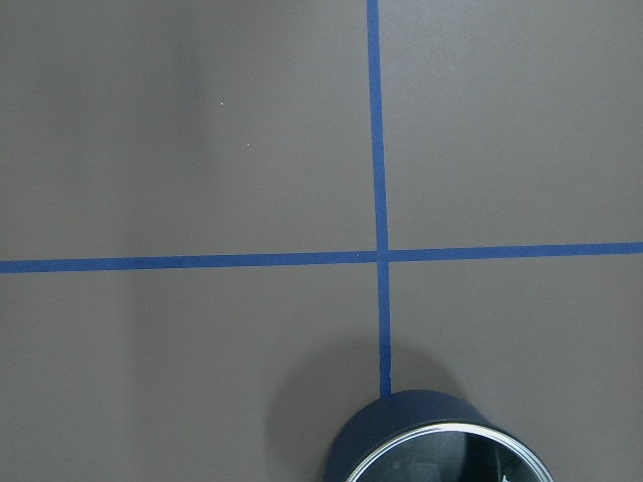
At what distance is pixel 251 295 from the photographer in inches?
16.43

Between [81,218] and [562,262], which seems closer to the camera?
[81,218]

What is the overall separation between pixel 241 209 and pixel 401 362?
7.50 inches

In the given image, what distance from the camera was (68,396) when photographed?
1.325 feet

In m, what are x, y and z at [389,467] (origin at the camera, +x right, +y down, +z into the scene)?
(0.022, 0.197, 0.426)

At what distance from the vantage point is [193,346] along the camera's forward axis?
41.3cm

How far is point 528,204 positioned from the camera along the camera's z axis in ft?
1.438

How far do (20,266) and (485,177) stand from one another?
0.398 meters

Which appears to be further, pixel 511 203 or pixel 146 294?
pixel 511 203

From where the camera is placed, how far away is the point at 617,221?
0.446m

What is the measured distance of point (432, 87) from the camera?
43.0 cm

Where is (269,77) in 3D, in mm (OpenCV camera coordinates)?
(-80, -139, 417)

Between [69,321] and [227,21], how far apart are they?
0.929 ft

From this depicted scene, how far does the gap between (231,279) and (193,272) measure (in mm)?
32

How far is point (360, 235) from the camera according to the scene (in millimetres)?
425

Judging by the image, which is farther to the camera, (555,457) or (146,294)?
(555,457)

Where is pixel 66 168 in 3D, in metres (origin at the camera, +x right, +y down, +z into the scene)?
(-0.245, -0.060, 0.403)

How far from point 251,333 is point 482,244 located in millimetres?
215

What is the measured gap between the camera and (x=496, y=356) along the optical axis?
17.21 inches

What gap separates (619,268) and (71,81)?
501 mm

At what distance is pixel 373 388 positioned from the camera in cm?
42.7
